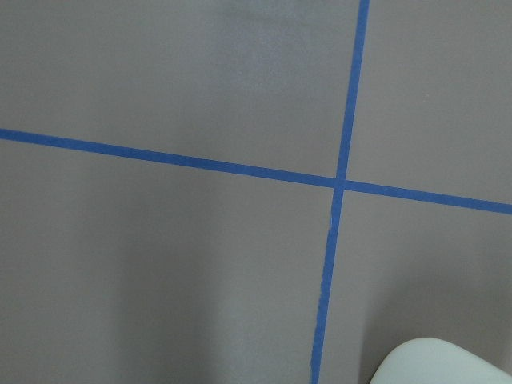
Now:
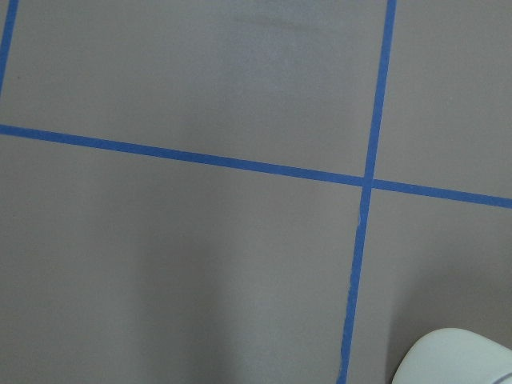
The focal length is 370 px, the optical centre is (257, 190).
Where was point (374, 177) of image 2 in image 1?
[347, 178]
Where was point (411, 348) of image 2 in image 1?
[384, 359]
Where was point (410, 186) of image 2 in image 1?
[384, 187]
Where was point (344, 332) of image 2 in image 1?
[314, 343]
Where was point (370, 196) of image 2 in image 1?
[341, 198]
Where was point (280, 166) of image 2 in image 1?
[247, 166]
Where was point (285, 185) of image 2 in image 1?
[252, 186]
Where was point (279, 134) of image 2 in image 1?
[246, 132]
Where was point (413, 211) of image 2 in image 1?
[386, 214]
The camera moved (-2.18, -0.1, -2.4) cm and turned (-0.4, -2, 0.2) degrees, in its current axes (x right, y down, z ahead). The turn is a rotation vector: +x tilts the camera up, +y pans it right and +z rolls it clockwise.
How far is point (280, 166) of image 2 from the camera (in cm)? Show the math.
Match in image 1: (247, 166)
Lens distortion: small
Without the rotation = (247, 166) rotated by (0.4, 2, -0.2) degrees = (260, 163)
Parallax in x = 260 - 280 = -20 px
Pixels from centre = 260 - 257 = 3 px
Depth = (focal length * move right - pixels from centre * move ahead) / parallax = (370 * (-2.18) - 3 * (-2.4)) / (-20) = (-806.6 - (-7.2)) / (-20) = -799.4 / (-20) = 40.0 cm
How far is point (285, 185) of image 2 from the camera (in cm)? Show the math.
Match in image 1: (252, 186)
Lens distortion: small
Without the rotation = (252, 186) rotated by (0.4, 2, -0.2) degrees = (265, 183)
Parallax in x = 265 - 285 = -20 px
Pixels from centre = 265 - 257 = 8 px
Depth = (focal length * move right - pixels from centre * move ahead) / parallax = (370 * (-2.18) - 8 * (-2.4)) / (-20) = (-806.6 - (-19.2)) / (-20) = -787.4 / (-20) = 39.4 cm
